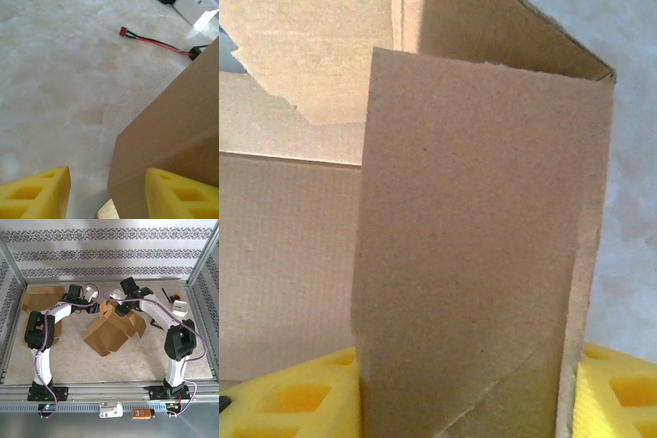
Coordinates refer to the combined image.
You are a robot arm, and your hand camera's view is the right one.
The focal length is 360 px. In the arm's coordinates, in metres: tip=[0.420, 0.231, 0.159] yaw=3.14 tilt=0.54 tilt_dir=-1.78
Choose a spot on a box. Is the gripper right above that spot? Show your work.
Box: at (478, 227)
Going straight down, the gripper lands at: (463, 358)
Error right in the image: about 0.000 m
Error up in the image: about 0.033 m
Image right, in the arm's axes = (cos(yaw), sin(yaw)) = (cos(3.14), sin(3.14)) = (-1.000, 0.002)
Image up, in the arm's axes = (-sin(yaw), cos(yaw)) = (-0.002, -1.000)
Move = error right * image right + error up * image up = 0.000 * (-1.000, 0.002) + 0.033 * (-0.002, -1.000) = (0.000, -0.033) m
Target = tip + move = (0.420, 0.231) + (0.000, -0.033) = (0.420, 0.198) m
Distance to move = sqrt(0.000^2 + (-0.033)^2) = 0.033 m
Lined up (within 0.02 m)? 0.033 >= 0.02, so no
